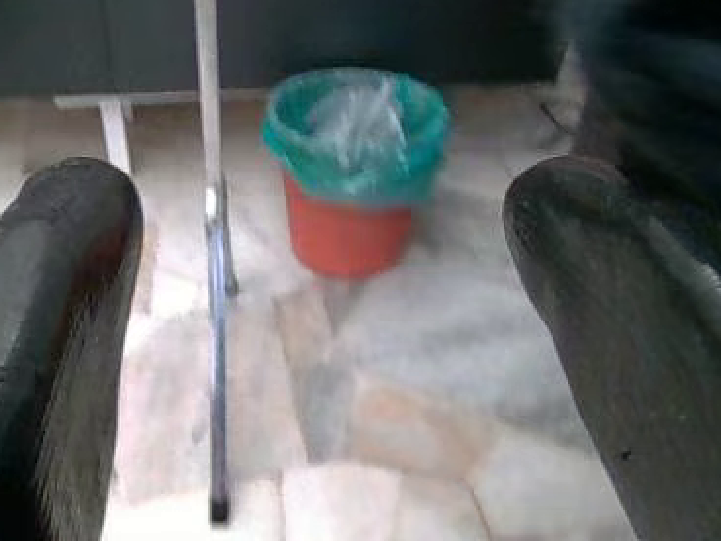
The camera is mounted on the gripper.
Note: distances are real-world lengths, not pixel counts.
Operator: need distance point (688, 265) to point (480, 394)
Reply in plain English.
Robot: 109.2 cm or so.
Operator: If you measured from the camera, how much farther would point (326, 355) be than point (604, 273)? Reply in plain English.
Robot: Approximately 109.7 cm.
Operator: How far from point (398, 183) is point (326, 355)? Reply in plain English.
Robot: 27.4 cm
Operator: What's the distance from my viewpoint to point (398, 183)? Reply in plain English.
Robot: Somewhere near 113.7 cm.
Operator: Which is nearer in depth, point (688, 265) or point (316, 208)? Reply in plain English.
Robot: point (688, 265)
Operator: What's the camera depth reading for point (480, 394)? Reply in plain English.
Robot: The depth is 114.2 cm.
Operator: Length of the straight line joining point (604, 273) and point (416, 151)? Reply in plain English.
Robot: I get 107.4 cm.
